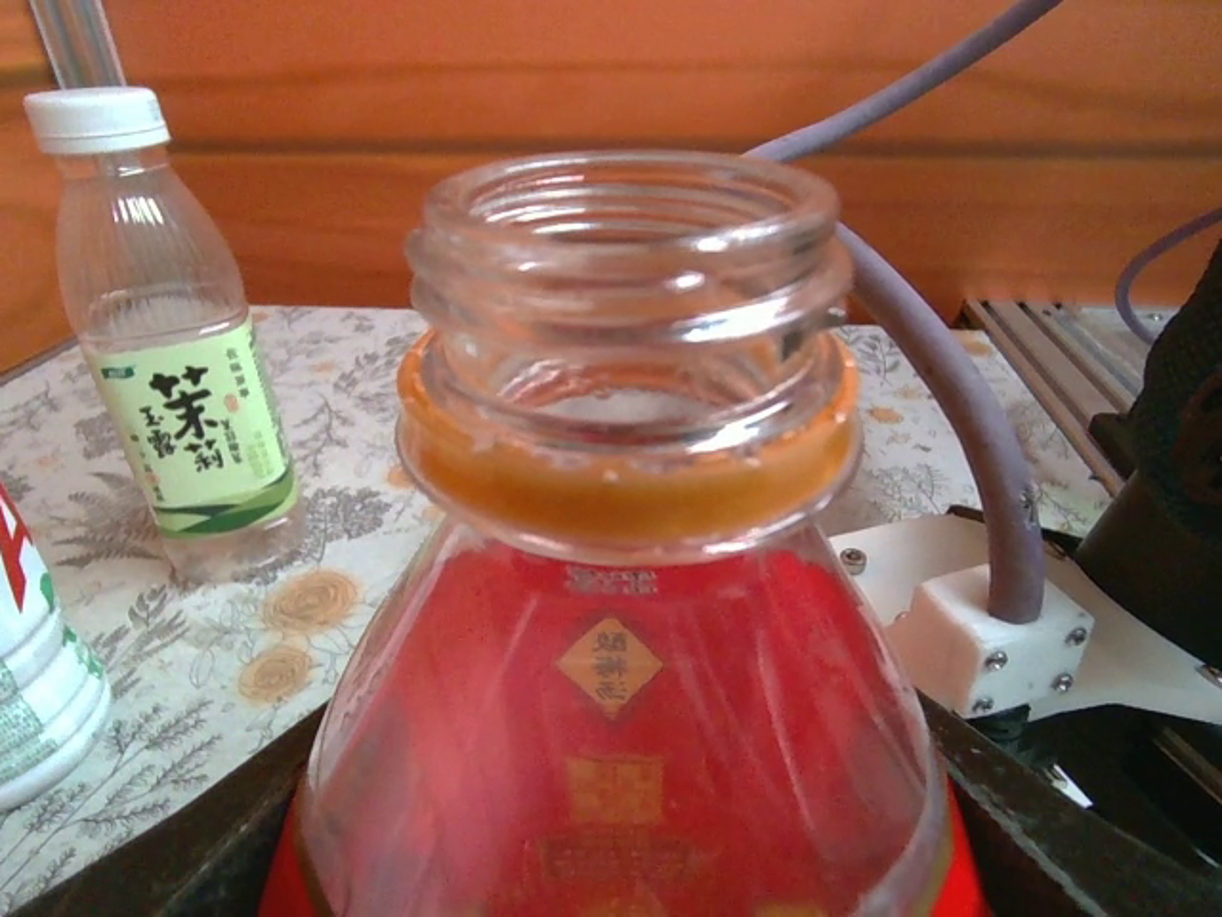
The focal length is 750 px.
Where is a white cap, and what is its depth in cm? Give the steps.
Position in the image: (96, 119)
Edges: (95, 89), (99, 154)
Size in pixels = √((99 - 95)² + (154 - 89)²) = 65 px
True size ≈ 2.1 cm
Depth = focal length · true size / size in pixels = 750 · 2.1 / 65 = 24.2 cm
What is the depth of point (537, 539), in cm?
8.1
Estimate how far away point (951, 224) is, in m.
0.60
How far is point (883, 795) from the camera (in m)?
0.07
